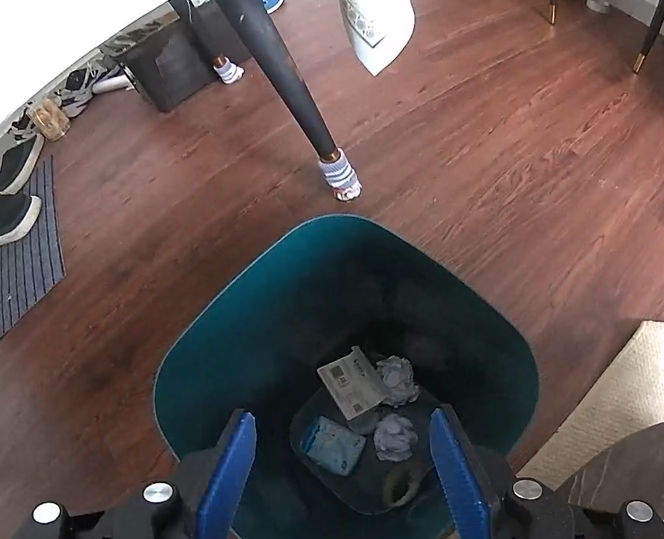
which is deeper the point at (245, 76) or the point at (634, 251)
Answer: The point at (245, 76)
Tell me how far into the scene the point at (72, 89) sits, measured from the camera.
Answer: 1107 millimeters
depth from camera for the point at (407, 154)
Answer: 717 millimeters
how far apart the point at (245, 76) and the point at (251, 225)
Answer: 512 millimeters
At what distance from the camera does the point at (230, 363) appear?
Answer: 351 millimeters
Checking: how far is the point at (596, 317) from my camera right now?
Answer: 508 millimeters
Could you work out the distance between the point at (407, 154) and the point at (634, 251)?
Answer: 451 millimeters
